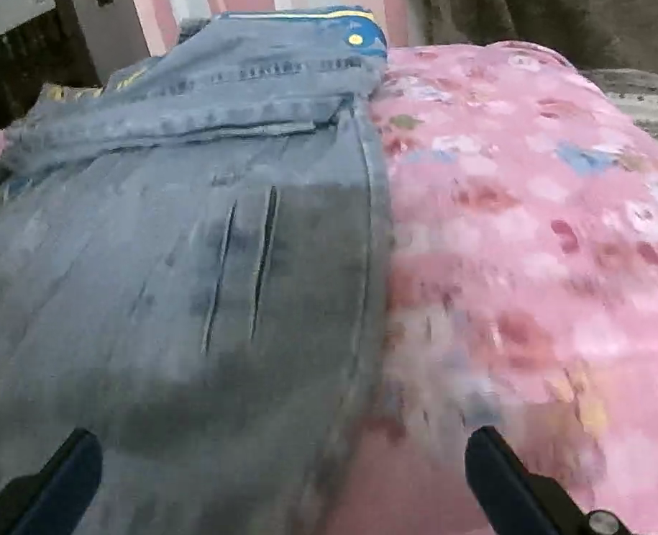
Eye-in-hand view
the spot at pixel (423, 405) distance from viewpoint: 141 mm
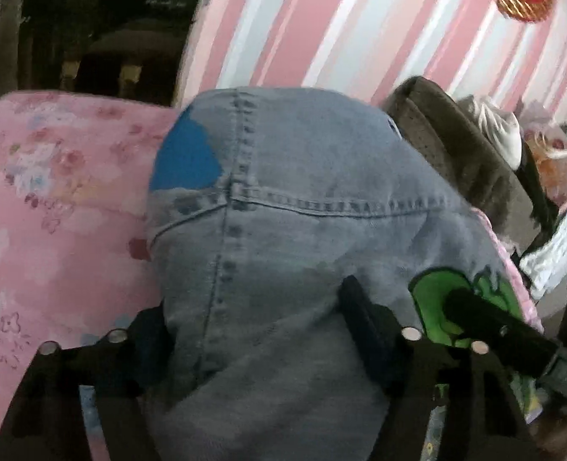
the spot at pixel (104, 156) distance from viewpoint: 173 mm
